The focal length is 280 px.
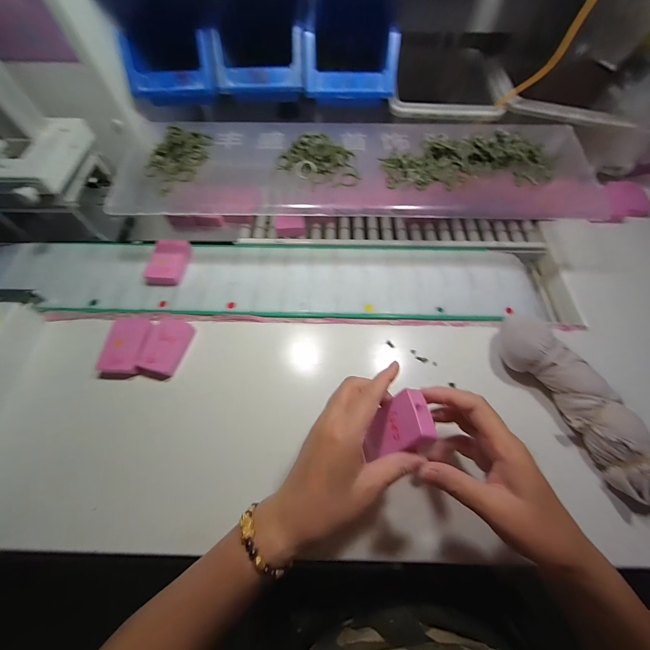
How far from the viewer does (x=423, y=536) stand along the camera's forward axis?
0.274 meters

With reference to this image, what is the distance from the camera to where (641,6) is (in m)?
0.344

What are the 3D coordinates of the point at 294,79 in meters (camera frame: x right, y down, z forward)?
(-0.042, -0.336, 0.376)

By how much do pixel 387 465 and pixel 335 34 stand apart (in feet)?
1.982

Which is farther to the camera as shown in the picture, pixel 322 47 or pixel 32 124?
pixel 322 47

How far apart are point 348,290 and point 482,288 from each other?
0.620 feet

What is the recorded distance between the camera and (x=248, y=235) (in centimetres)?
44.4

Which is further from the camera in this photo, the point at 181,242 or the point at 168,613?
the point at 181,242

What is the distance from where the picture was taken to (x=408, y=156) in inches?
13.65

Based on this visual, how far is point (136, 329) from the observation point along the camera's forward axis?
353 millimetres

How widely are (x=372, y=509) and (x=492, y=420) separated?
0.152 metres

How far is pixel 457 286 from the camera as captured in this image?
1.276 feet

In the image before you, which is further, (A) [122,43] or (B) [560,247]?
(B) [560,247]

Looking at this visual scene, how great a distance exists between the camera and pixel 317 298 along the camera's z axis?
15.20 inches

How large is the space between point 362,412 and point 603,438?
0.261 meters

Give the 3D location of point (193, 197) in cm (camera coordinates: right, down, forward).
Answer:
(-16.6, -16.1, 34.7)

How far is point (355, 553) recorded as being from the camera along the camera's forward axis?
0.266 metres

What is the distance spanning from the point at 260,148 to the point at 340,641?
1.882ft

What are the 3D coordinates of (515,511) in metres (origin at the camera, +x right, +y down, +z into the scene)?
(0.133, 0.131, 0.193)

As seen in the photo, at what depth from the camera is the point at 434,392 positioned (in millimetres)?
244

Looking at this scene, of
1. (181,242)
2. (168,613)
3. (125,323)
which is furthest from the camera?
(181,242)

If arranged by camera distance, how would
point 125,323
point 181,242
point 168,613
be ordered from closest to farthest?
point 168,613, point 125,323, point 181,242

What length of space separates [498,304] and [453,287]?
0.062m
